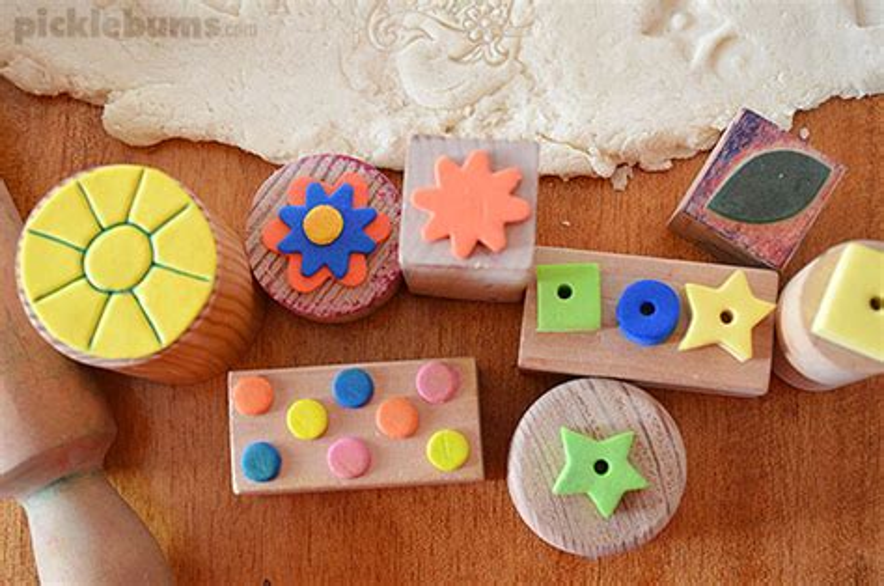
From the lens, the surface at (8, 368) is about 36.5 centimetres away.
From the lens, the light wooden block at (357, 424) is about 36.7 centimetres away.
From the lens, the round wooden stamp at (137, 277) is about 34.3 centimetres away.
